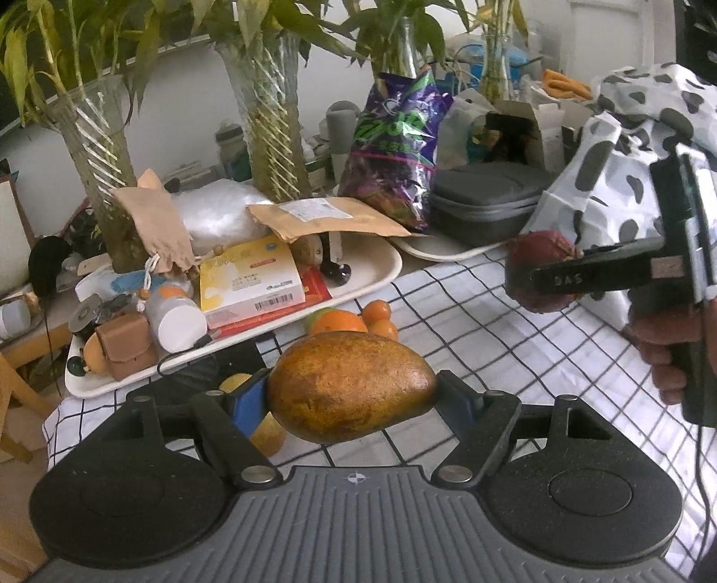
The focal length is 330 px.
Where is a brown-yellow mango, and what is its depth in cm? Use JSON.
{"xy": [352, 386], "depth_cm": 12.1}
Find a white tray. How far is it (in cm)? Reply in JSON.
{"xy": [385, 269], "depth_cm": 38.3}
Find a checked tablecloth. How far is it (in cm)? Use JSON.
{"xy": [515, 358], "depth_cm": 28.0}
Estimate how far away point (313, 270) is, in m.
0.387
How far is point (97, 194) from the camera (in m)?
0.315
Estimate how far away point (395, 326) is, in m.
0.326
